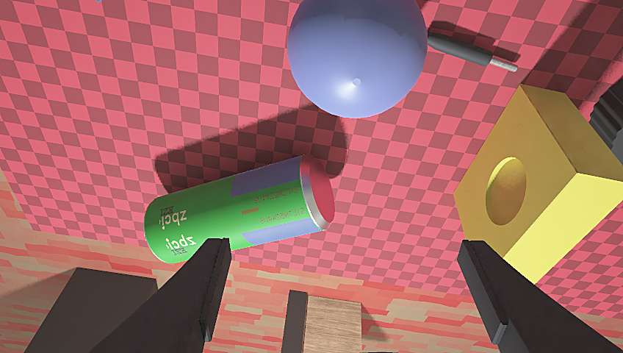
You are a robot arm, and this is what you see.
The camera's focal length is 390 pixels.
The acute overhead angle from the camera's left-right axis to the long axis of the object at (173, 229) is 23 degrees.
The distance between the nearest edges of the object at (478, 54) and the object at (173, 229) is 10 cm.
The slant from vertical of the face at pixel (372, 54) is 67 degrees.
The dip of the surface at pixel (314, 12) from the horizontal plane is 63 degrees.
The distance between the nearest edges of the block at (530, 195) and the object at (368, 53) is 7 cm.
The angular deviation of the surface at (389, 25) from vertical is 42 degrees.
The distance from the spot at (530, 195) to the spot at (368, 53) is 12 cm.
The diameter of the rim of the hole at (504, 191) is 4 cm.
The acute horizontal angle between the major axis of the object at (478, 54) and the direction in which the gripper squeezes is 17 degrees.
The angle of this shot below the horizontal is 48 degrees.
